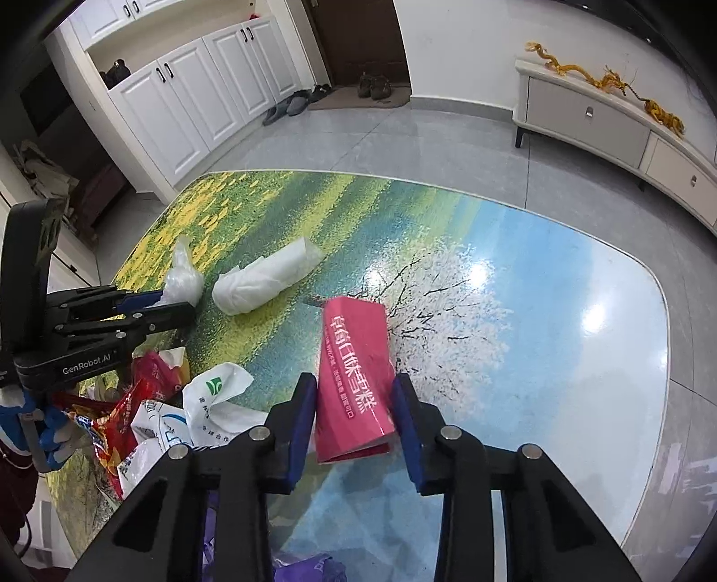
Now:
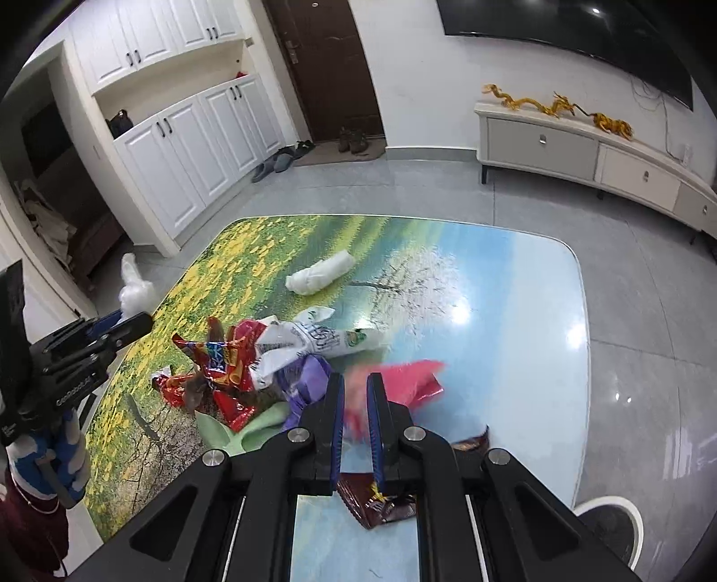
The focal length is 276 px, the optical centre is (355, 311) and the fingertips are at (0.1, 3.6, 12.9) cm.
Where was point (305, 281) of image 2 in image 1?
[231, 295]
